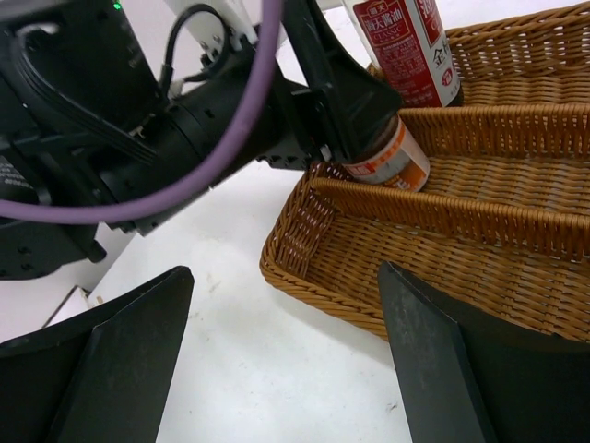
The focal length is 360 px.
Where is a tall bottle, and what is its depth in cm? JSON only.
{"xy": [402, 34], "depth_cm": 28.0}
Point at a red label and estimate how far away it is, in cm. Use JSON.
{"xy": [385, 22], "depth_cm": 27.2}
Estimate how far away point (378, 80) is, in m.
0.244
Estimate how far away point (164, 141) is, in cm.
18.3
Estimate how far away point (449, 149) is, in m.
0.332
